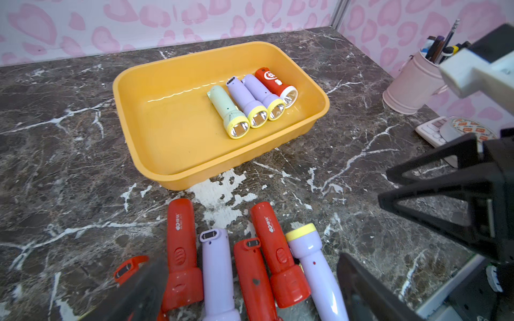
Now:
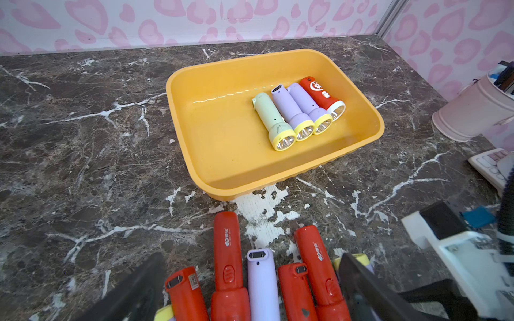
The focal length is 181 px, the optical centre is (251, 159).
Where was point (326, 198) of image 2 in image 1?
[283, 178]
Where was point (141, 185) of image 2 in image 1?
[94, 186]
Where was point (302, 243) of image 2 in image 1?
[256, 220]
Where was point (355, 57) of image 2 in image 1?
[310, 48]
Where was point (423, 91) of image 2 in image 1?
[374, 73]
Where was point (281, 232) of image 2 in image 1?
[239, 214]
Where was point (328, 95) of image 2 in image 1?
[280, 83]
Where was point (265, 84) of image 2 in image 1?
[222, 78]
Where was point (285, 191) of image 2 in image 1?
[243, 175]
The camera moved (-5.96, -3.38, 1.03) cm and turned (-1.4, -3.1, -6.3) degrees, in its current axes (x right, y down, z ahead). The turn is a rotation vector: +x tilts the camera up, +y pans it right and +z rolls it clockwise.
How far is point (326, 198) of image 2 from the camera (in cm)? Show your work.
In image 1: (283, 178)
Lens distortion: small
Corrected for the turn = (283, 178) rotated by (1.4, 3.1, 6.3) degrees = (291, 178)
Shift in x = 291 - 326 = -35 px
Pixels from centre = 291 - 251 = 40 px
Depth = (focal length * move right - pixels from centre * move ahead) / shift = (181 * (-5.96) - 40 * 1.03) / (-35) = (-1078.76 - 41.2) / (-35) = -1119.96 / (-35) = 32.0 cm
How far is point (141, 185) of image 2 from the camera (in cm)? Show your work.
In image 1: (94, 186)
Lens distortion: small
Corrected for the turn = (94, 186) rotated by (1.4, 3.1, 6.3) degrees = (109, 164)
Shift in x = 109 - 141 = -32 px
Pixels from centre = 109 - 251 = -142 px
Depth = (focal length * move right - pixels from centre * move ahead) / shift = (181 * (-5.96) - (-142) * 1.03) / (-32) = (-1078.76 - (-146.26)) / (-32) = -932.5 / (-32) = 29.1 cm
